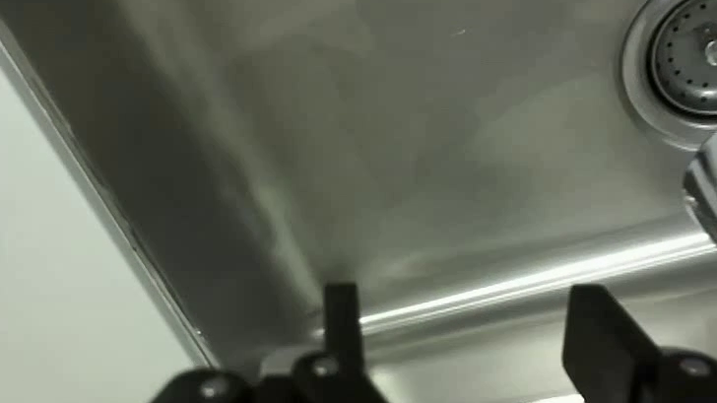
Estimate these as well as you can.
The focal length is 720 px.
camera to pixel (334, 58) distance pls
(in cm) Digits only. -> 51.8
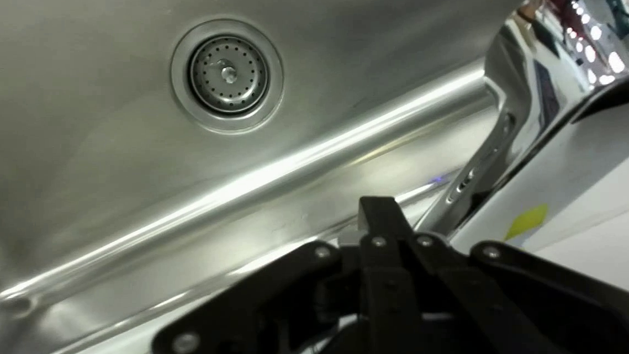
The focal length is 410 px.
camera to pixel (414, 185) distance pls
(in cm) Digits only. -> 43.5
